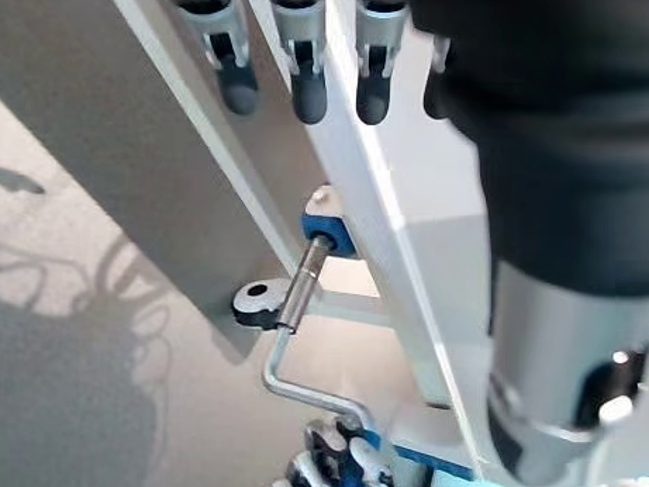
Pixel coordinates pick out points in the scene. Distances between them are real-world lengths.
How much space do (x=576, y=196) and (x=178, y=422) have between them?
29.65 inches

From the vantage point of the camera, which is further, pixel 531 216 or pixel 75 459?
pixel 75 459

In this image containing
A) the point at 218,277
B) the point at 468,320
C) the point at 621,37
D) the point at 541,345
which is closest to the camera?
the point at 621,37

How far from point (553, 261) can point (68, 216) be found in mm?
603

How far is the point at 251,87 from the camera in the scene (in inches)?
6.57

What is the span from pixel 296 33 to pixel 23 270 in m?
0.512

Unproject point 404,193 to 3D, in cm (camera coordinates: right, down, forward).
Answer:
(4.6, -2.8, 25.0)

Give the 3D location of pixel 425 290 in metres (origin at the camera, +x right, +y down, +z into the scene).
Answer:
(0.071, 0.033, 0.301)

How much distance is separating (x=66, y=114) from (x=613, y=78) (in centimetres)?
61.3

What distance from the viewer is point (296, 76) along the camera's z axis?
0.588 feet

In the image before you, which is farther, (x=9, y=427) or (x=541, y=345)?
(x=9, y=427)

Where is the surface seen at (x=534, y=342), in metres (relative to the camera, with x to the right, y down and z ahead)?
(0.037, 0.017, 0.075)

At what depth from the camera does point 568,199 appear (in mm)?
57

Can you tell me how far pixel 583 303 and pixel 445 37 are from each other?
0.145ft

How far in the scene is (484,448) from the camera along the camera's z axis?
0.463 m

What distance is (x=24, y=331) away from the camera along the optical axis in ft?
1.761

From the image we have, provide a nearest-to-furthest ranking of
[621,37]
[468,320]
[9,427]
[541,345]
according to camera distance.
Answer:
[621,37]
[541,345]
[468,320]
[9,427]

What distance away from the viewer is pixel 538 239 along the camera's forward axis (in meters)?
0.063

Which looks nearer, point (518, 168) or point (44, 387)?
point (518, 168)

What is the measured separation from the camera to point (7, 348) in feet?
1.727

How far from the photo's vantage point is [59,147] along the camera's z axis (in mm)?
546

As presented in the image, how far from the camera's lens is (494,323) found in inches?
3.22
